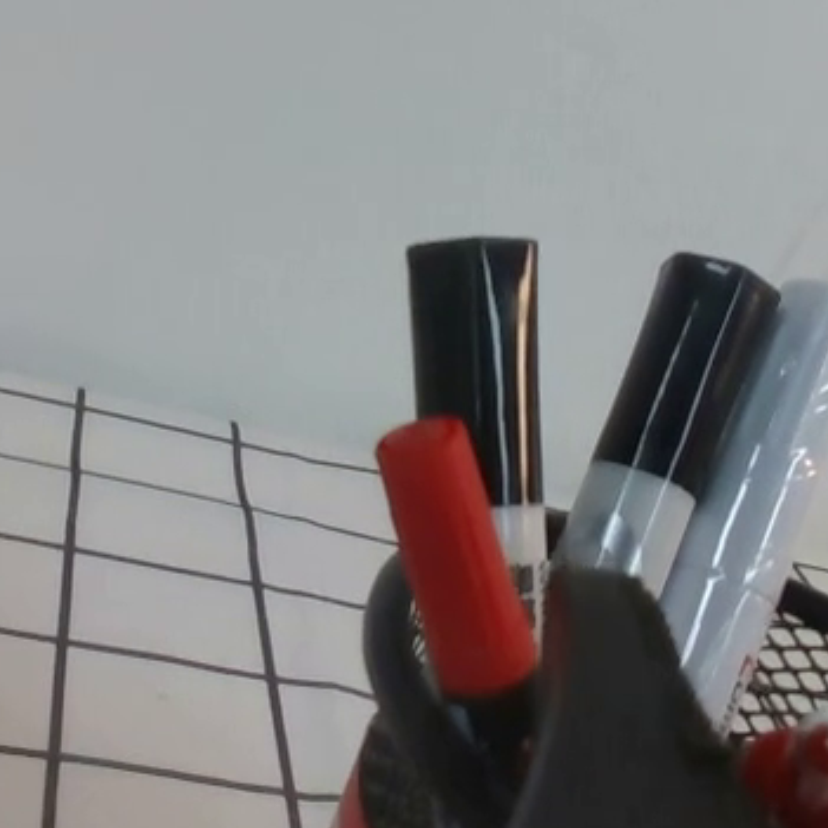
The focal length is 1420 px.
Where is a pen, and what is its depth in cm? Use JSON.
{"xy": [708, 312], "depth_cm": 19.0}
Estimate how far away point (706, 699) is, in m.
0.183
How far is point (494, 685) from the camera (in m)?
0.141
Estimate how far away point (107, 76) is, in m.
0.408
